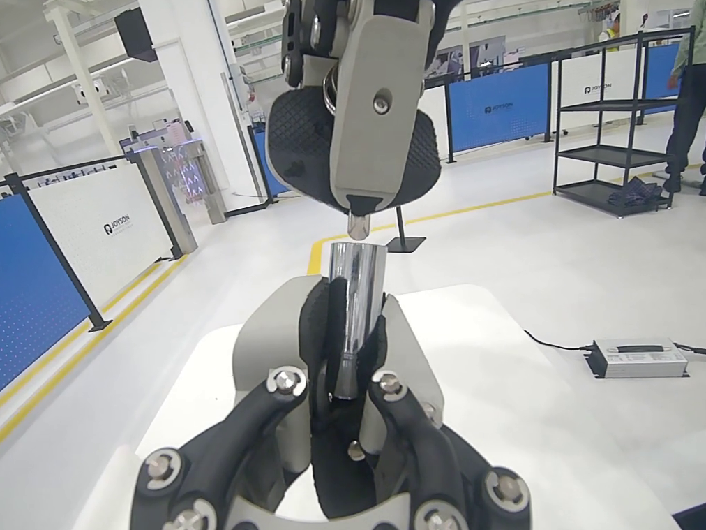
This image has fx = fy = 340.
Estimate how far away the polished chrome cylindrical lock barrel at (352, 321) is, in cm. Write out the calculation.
True size ≈ 5.2 cm
Opposite edges: (346, 400), (359, 242)
Size in the image = √((359 − 346)² + (400 − 242)²) = 159 px
Depth = focal length × true size ÷ size in the image = 340 × 5.2 ÷ 159 = 11.1 cm
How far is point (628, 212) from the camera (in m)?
2.184
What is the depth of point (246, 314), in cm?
219.0
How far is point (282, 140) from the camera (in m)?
0.111
